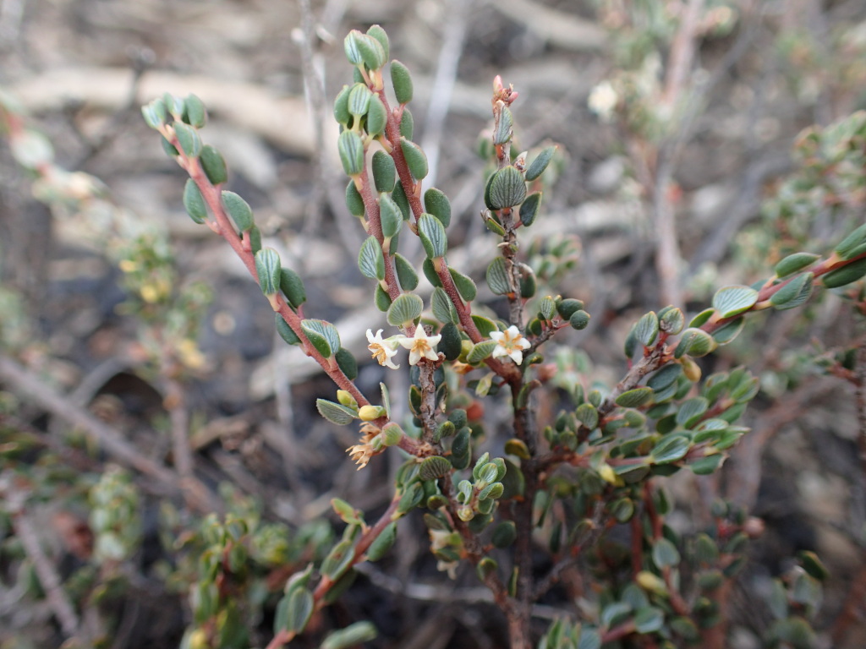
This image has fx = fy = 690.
| estimated depth of the pale dry stick near (x=42, y=566) (centimeters) | 15.6 |
